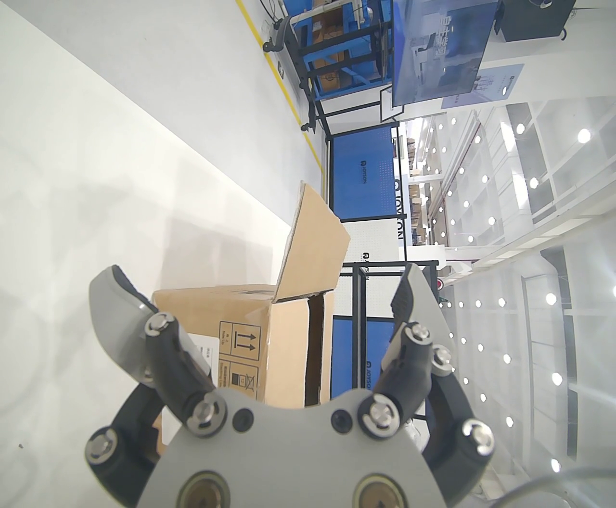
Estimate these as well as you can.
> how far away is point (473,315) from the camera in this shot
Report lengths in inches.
roughly 189.9 in
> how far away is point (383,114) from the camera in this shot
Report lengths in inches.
roughly 112.3 in
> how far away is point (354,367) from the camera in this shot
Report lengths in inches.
roughly 41.6 in
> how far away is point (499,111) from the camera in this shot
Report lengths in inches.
roughly 135.4 in
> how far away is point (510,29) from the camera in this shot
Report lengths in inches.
roughly 84.4 in
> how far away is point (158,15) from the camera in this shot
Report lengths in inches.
roughly 35.7 in
